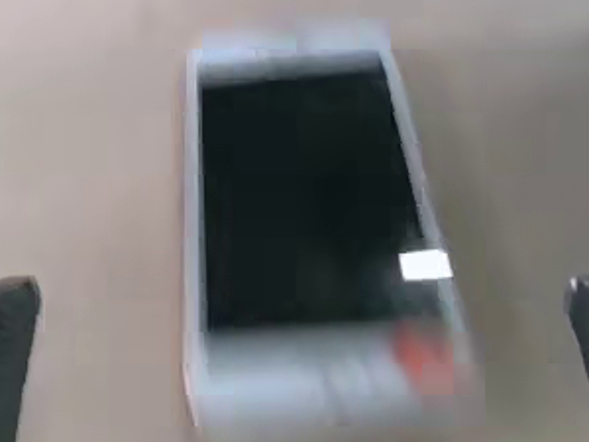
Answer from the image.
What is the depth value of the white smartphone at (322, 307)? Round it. In this image, the depth of the white smartphone at (322, 307) is roughly 16 cm.
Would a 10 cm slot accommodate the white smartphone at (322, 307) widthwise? yes
